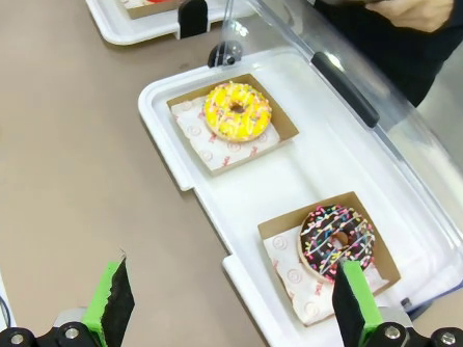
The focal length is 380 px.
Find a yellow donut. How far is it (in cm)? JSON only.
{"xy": [237, 111], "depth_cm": 51.8}
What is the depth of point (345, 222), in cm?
43.1
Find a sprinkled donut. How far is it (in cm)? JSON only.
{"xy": [335, 231], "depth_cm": 42.6}
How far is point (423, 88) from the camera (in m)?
0.700
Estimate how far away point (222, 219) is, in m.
0.451
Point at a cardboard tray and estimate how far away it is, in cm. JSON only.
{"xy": [280, 121], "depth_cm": 52.7}
